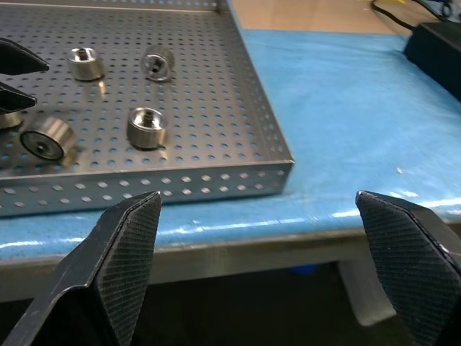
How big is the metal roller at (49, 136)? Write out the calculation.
Actual size ≈ 3.8 cm
Opposite edges: (33, 153), (64, 122)
Size in the image = √((64 − 33)² + (153 − 122)²) = 44 px
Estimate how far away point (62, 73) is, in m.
0.340
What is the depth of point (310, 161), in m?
0.284
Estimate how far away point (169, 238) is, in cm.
22.1
